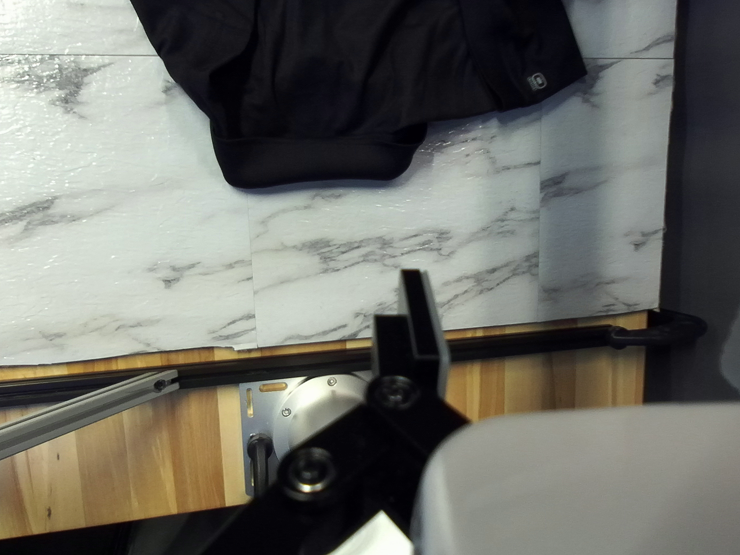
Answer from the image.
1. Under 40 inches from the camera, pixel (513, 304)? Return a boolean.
True
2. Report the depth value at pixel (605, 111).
23.9 inches.
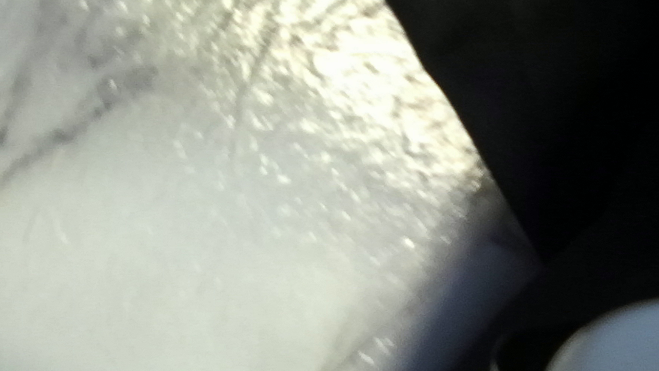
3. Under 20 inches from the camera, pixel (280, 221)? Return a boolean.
True
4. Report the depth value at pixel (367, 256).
8.9 inches.
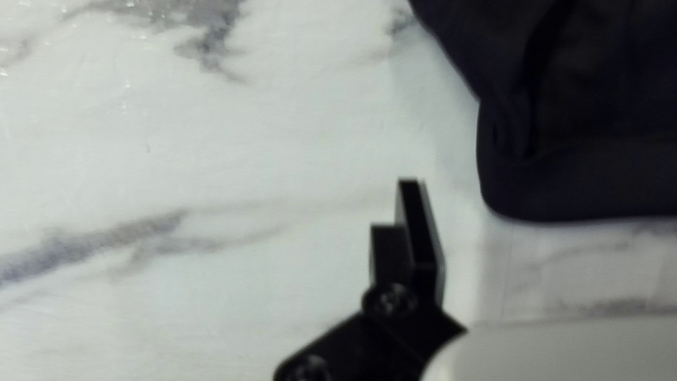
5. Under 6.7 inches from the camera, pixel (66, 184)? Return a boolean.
False
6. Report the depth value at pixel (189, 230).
11.4 inches.
